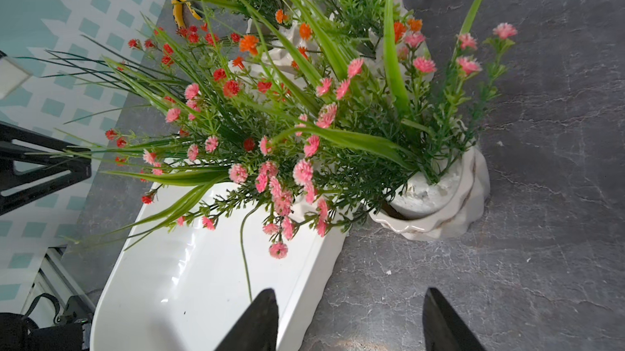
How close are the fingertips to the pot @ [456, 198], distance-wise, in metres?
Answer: 0.098 m.
